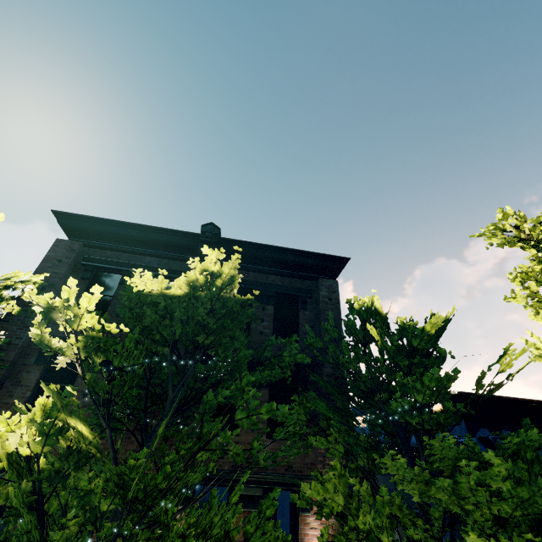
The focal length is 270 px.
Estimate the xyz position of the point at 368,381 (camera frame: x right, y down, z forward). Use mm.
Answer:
(2312, 2613, 6406)

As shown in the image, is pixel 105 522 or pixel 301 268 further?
pixel 301 268

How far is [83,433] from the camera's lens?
333 centimetres

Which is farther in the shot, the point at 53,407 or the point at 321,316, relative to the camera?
the point at 321,316

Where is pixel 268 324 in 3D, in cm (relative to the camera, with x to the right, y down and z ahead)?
(-8, 198, 996)

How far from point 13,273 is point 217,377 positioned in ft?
21.8

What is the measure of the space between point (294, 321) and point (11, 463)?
8.17 m

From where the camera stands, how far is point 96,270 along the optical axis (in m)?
10.1

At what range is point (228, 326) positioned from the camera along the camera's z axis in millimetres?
5969

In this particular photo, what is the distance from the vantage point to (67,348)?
3.94 metres

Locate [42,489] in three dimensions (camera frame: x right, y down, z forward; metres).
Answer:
(-2.72, 2.61, 3.23)

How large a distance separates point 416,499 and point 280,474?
403 centimetres

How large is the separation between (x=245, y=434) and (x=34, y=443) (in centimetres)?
581

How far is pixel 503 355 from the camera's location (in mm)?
4336

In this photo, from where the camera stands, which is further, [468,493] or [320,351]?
[320,351]

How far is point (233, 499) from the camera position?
349cm

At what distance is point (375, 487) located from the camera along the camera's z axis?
539 cm

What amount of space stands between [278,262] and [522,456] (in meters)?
8.68

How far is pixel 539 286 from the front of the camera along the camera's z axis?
10.3 meters

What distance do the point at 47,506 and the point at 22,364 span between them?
653 cm

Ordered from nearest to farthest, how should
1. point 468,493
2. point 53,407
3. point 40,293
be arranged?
point 53,407, point 468,493, point 40,293

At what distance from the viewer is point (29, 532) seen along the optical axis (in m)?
2.92

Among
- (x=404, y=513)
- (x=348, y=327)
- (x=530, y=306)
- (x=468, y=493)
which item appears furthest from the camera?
(x=530, y=306)
